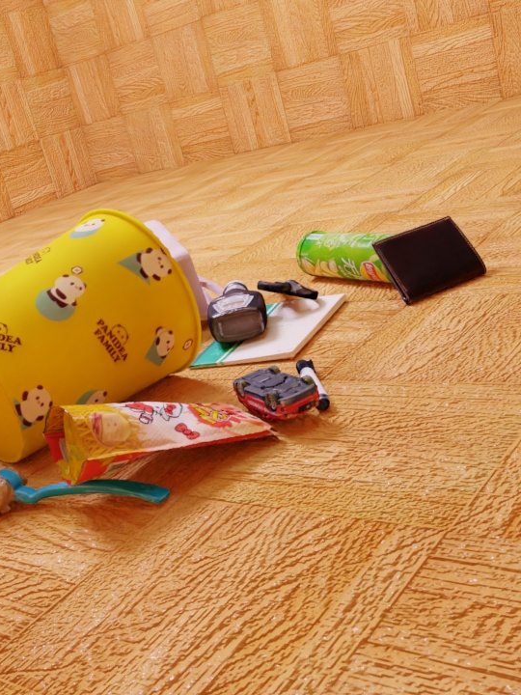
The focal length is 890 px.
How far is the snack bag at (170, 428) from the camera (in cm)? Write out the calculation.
Opposite edges: (61, 474), (267, 422)
Real span across the line of sight: about 20.6 cm
Span in pixels = sqrt((267 - 61)^2 + (474 - 422)^2) = 212 px
Depth = focal length * real span / span in pixels = 890 * 20.6 / 212 = 86.5 cm
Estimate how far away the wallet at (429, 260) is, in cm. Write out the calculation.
Opposite edges: (388, 275), (470, 242)
Real span across the line of sight: about 11.4 cm
Span in pixels = sqrt((470 - 388)^2 + (275 - 242)^2) = 88 px
Depth = focal length * real span / span in pixels = 890 * 11.4 / 88 = 115.3 cm
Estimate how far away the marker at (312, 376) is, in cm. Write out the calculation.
Opposite edges: (301, 359), (326, 411)
Real span across the line of sight: about 6.1 cm
Span in pixels = sqrt((326 - 301)^2 + (411 - 359)^2) = 58 px
Depth = focal length * real span / span in pixels = 890 * 6.1 / 58 = 93.6 cm
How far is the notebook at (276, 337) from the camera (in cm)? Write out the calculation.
Opposite edges: (191, 367), (344, 294)
Real span across the line of sight: about 22.4 cm
Span in pixels = sqrt((344 - 191)^2 + (367 - 294)^2) = 170 px
Depth = focal length * real span / span in pixels = 890 * 22.4 / 170 = 117.3 cm
